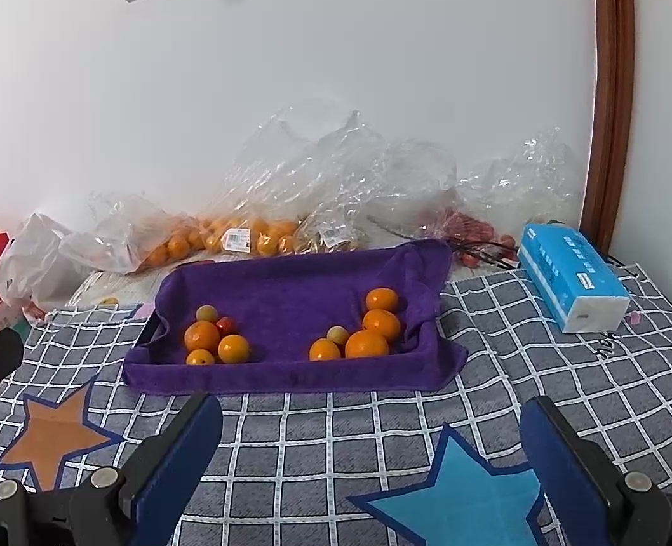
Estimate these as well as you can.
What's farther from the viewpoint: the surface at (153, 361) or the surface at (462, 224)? the surface at (462, 224)
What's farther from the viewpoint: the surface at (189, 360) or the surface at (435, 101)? the surface at (435, 101)
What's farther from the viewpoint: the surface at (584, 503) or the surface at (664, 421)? the surface at (664, 421)
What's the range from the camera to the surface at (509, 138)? 61.0 cm
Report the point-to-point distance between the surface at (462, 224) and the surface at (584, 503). 54.2 cm
